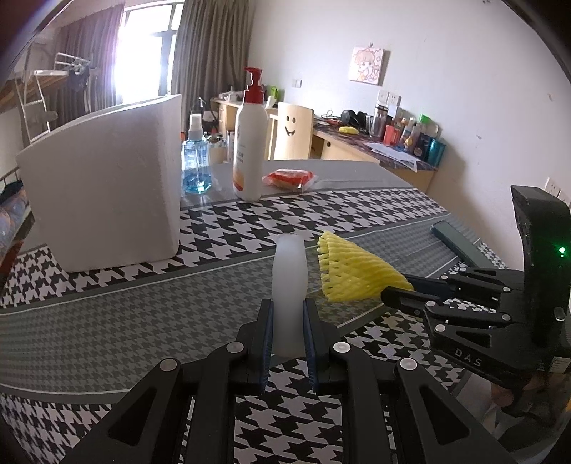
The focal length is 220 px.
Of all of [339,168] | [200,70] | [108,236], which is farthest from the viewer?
[200,70]

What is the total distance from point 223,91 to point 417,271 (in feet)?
12.21

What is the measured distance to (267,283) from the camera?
21.2cm

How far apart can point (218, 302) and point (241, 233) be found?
10.2 centimetres

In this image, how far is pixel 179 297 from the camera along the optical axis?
0.599 ft

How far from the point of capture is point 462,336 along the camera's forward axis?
95mm

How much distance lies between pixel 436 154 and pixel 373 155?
526 millimetres

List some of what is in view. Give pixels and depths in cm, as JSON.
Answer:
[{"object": "red packet", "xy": [289, 177], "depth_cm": 36.0}, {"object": "white foam strip", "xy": [290, 281], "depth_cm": 12.3}, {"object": "sleeve", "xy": [350, 275], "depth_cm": 16.8}, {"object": "blue spray bottle", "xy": [195, 160], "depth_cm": 29.2}, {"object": "white pump bottle", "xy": [249, 142], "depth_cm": 26.6}, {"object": "white foam box", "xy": [106, 186], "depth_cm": 13.4}]

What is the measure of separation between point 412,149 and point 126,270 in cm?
126.9

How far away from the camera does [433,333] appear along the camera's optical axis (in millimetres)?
106

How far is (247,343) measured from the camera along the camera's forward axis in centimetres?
8.2

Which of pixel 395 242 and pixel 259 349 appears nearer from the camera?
pixel 259 349

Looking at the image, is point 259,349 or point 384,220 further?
point 384,220

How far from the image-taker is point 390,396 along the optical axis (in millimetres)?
59

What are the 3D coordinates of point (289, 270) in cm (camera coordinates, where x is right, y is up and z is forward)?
(0.2, -1.3, 12.8)

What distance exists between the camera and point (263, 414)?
120 mm

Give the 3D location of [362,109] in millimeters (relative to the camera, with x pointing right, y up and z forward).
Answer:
(527, 979, 1257)

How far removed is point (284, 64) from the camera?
1.82m
